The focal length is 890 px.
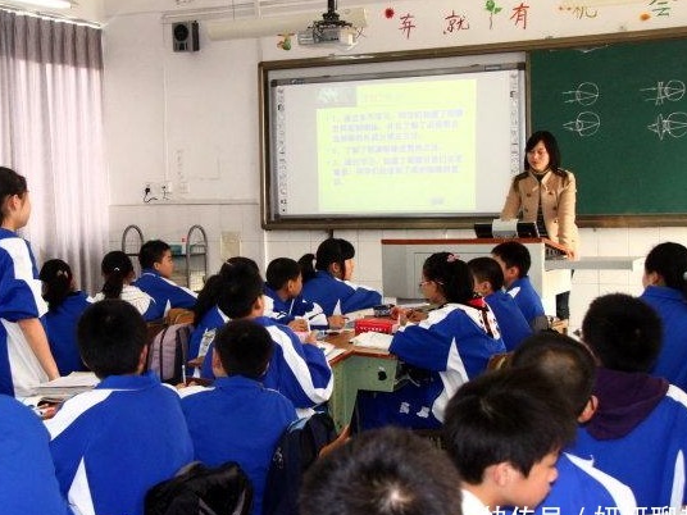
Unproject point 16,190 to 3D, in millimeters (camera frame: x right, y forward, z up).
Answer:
(-1051, 2822, 216)

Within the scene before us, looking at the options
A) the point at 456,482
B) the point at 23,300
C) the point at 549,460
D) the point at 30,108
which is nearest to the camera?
the point at 456,482

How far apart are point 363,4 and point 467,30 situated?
790 mm

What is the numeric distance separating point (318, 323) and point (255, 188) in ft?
8.63

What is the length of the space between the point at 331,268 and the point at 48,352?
7.30 ft

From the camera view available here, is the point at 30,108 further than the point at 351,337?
Yes

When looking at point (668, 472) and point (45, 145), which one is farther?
point (45, 145)

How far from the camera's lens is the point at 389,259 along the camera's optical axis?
182 inches

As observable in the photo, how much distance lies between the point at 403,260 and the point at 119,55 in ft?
12.1

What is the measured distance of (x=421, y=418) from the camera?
3.99 m

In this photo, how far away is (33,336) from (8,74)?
3989 millimetres

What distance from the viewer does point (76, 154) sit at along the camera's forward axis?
22.7ft

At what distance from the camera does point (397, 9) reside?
6216 mm

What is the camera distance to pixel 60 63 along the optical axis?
22.0 ft

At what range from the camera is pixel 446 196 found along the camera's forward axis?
626 cm

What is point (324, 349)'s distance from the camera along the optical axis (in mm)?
3810

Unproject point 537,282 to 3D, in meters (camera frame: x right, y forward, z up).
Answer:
(0.93, 4.31, -0.12)

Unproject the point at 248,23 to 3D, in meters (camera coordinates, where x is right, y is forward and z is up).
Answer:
(-0.60, 5.58, 1.47)

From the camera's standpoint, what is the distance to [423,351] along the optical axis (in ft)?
11.9

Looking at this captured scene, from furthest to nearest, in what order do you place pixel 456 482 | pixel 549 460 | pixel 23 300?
pixel 23 300 → pixel 549 460 → pixel 456 482

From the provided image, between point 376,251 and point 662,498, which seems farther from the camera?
point 376,251

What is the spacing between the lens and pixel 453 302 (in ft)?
12.0

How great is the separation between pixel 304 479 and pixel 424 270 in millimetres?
2748
